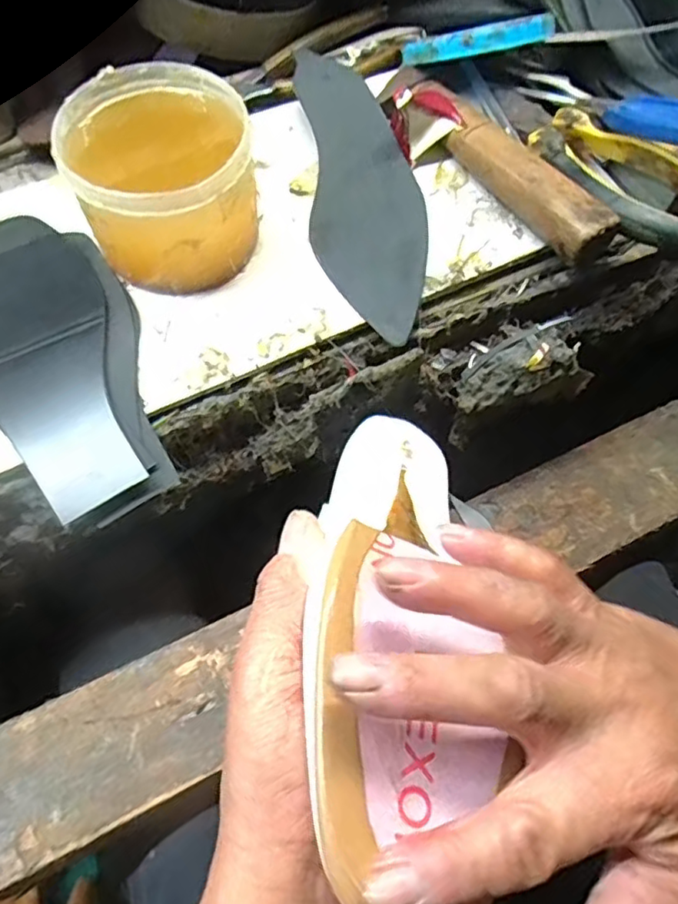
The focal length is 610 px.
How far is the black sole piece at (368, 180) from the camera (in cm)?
40.1
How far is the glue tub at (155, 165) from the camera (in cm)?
36.0
